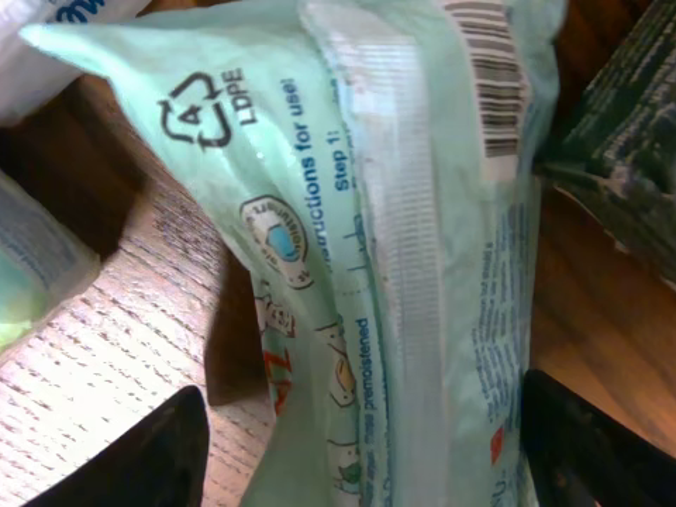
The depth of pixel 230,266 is 9.3cm.
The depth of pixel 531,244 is 8.8cm.
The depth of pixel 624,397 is 10.9cm.
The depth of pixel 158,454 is 7.1cm.
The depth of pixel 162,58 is 5.7cm.
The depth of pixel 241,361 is 9.9cm.
